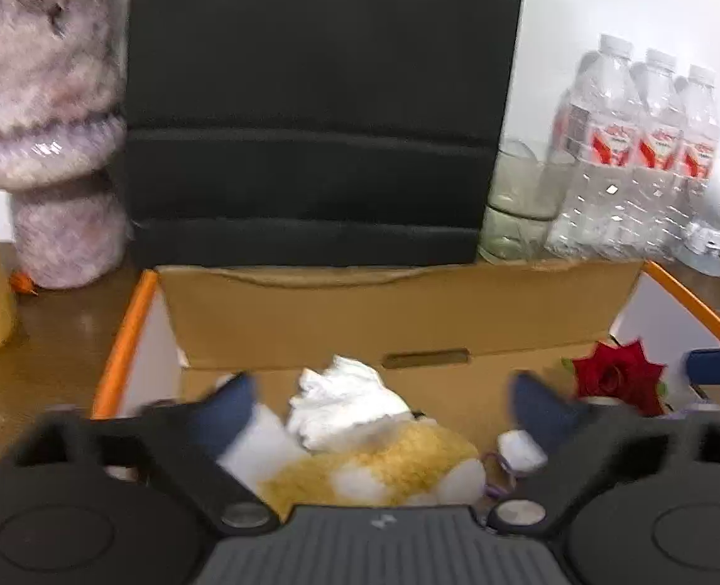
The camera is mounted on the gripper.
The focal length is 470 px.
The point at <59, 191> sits 29.8 cm from the camera.
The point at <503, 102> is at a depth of 28.3 cm.
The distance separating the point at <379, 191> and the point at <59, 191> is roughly 24.3 cm.
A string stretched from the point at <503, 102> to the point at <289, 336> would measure 20.4 cm.
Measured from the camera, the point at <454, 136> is 29.7 cm away.
